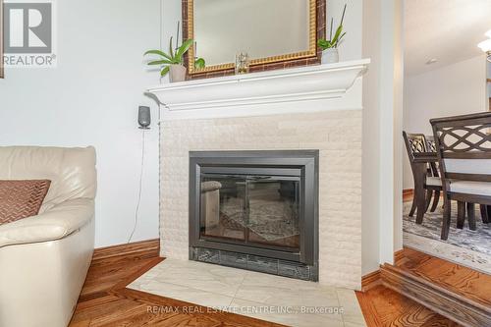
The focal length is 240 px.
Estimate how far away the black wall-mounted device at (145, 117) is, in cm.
195.3
